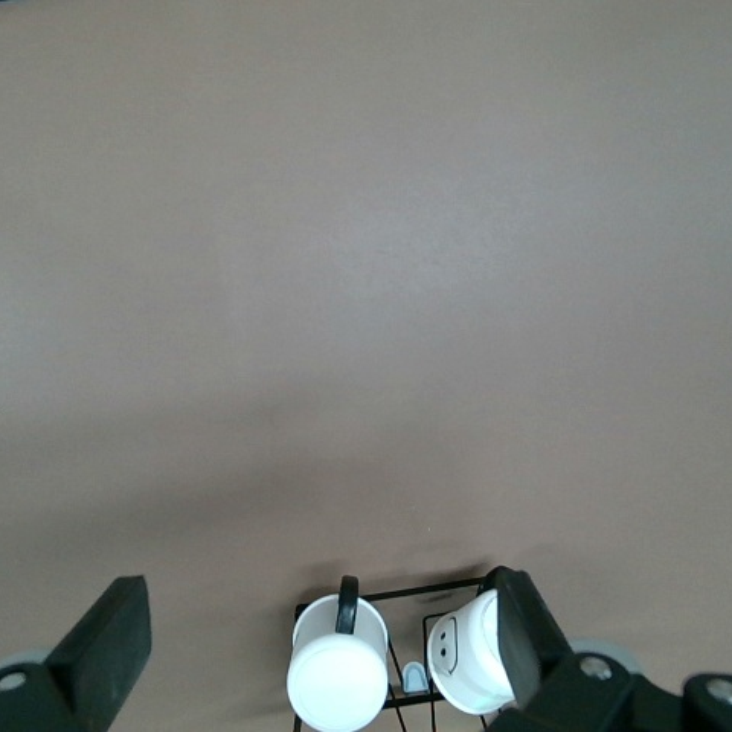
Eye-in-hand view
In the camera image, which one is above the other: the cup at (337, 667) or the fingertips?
the fingertips
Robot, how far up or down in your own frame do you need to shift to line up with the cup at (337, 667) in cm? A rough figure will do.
down 22 cm
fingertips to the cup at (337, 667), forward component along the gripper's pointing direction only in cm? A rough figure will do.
30 cm
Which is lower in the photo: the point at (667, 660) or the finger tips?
the point at (667, 660)
